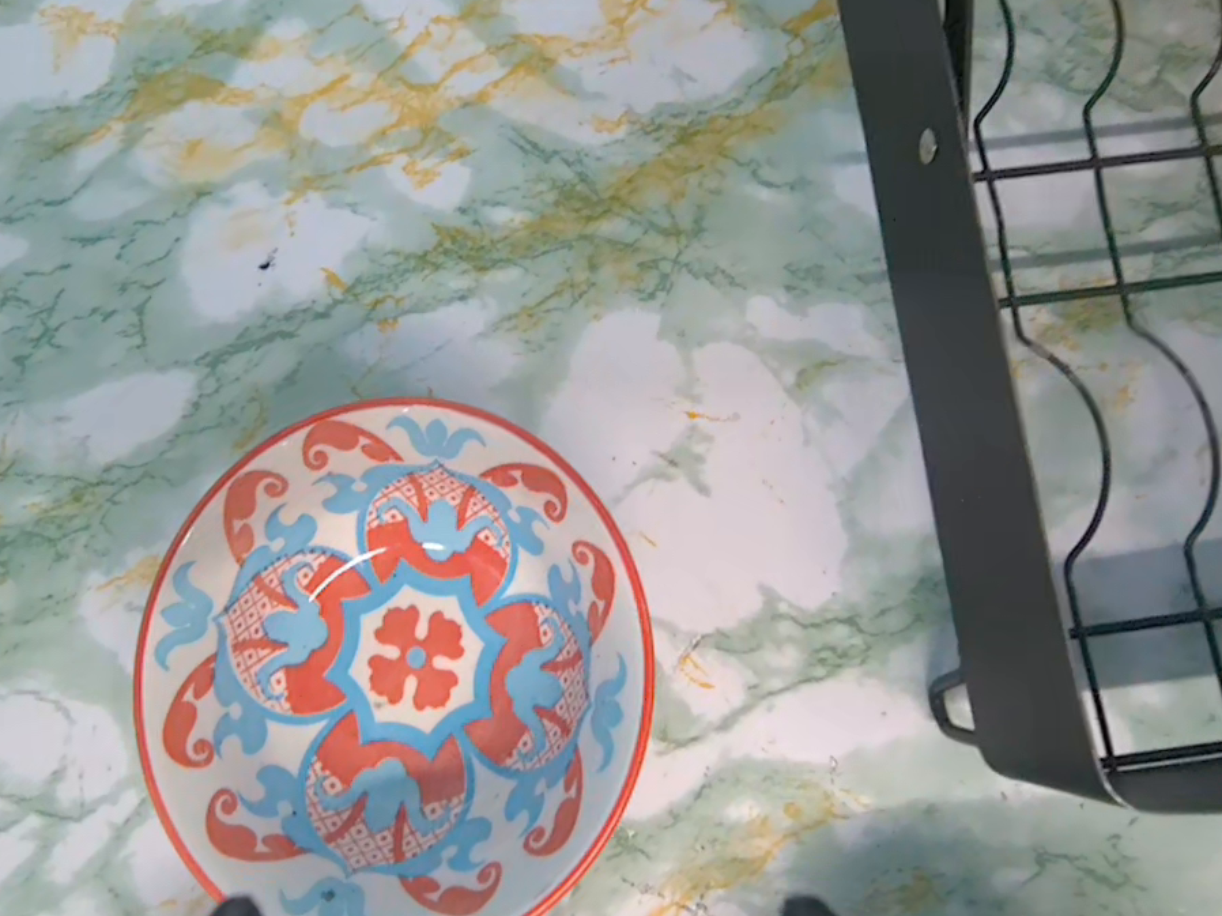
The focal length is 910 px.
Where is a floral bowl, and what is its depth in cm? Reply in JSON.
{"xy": [393, 667], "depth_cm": 26.4}
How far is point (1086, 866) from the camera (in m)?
0.265
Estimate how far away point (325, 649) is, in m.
0.264
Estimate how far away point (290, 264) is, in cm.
29.5
